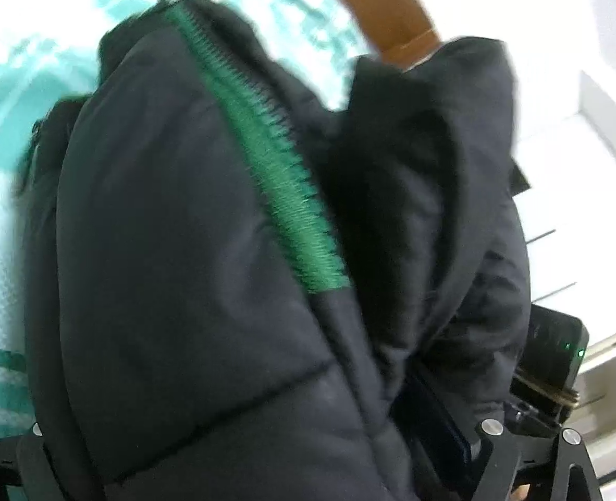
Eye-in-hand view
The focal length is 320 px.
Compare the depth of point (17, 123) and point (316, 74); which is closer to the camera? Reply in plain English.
Point (17, 123) is closer to the camera.
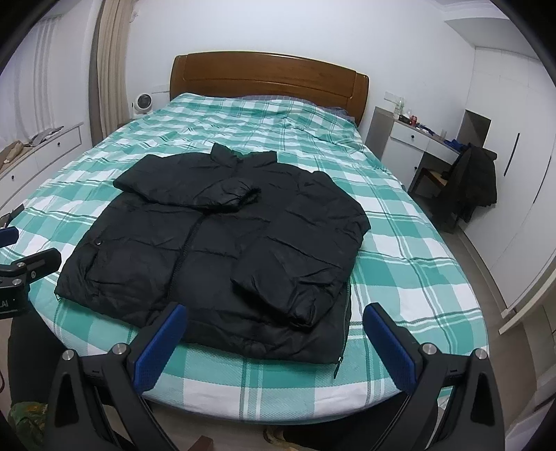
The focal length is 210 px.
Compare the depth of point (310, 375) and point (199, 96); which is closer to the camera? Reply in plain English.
Point (310, 375) is closer to the camera.
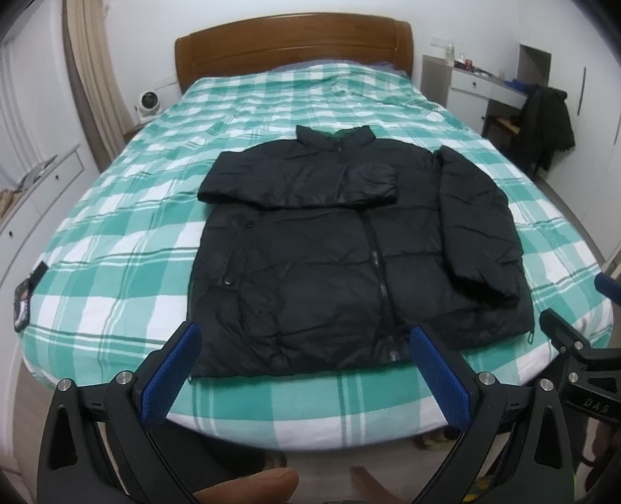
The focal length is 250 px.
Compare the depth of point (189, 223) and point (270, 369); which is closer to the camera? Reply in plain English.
Point (270, 369) is closer to the camera.
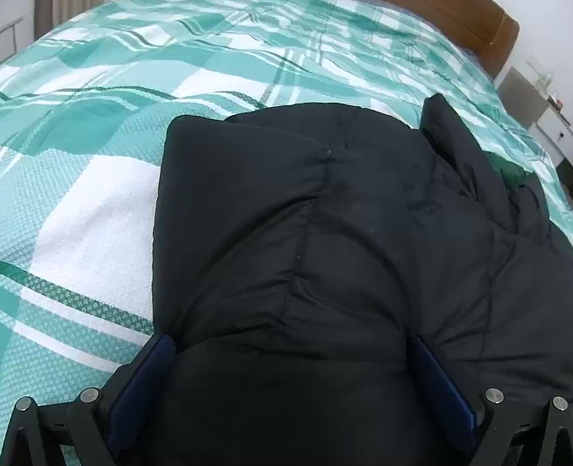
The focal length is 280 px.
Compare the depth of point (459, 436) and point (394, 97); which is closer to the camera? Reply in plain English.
Point (459, 436) is closer to the camera.
